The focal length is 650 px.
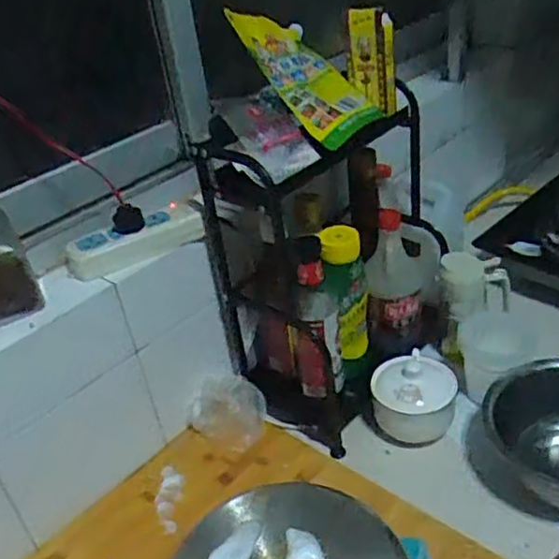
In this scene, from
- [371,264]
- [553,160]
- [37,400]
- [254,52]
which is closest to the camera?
[37,400]

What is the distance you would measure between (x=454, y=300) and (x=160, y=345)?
42.5 centimetres

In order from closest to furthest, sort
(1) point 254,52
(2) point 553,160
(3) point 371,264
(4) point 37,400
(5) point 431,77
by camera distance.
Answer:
1. (4) point 37,400
2. (1) point 254,52
3. (3) point 371,264
4. (5) point 431,77
5. (2) point 553,160

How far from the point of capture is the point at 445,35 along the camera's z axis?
124.6 centimetres

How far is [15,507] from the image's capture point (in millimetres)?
743

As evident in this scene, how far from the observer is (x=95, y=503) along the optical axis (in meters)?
0.835

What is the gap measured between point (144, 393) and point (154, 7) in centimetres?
51.2

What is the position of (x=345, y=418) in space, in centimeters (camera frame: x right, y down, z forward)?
(9.5, 19.9, 93.0)

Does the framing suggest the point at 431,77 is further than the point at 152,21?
Yes

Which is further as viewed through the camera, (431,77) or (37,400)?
(431,77)

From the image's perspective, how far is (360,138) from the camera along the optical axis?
815 mm

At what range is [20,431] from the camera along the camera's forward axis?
0.727 m

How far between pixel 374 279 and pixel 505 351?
323 mm

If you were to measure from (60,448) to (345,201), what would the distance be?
521 mm

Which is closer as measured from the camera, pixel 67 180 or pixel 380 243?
pixel 67 180

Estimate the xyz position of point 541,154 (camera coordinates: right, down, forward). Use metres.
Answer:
(0.697, -0.333, 1.720)

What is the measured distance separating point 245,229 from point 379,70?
268mm

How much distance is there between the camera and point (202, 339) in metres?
0.869

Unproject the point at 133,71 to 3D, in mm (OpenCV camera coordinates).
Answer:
(-217, -310, 975)

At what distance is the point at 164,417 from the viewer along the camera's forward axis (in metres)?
0.884

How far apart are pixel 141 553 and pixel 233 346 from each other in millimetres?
283

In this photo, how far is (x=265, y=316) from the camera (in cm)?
87.2

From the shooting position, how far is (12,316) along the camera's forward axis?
0.724 m
